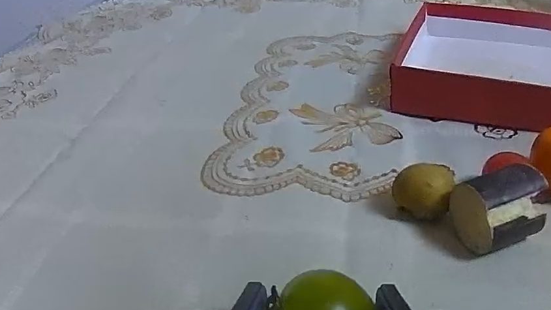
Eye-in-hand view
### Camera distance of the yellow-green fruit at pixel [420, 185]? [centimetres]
21.8 cm

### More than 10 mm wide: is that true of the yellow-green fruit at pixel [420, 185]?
yes

